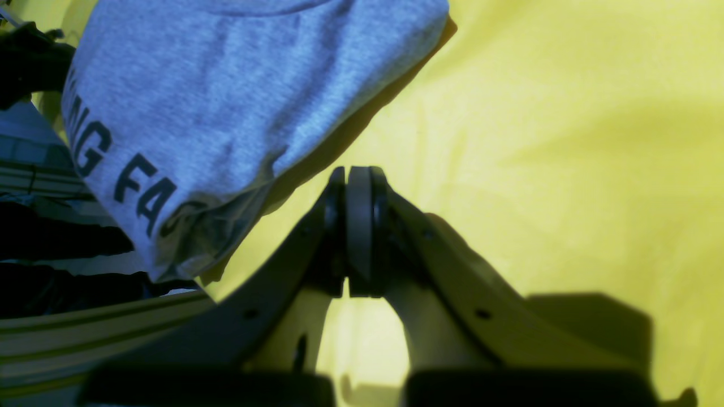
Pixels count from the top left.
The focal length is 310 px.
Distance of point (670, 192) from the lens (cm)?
13.7 cm
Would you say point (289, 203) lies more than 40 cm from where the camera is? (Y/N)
N
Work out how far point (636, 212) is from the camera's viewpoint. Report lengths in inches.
5.5 in
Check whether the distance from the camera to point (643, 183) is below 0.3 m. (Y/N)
Y
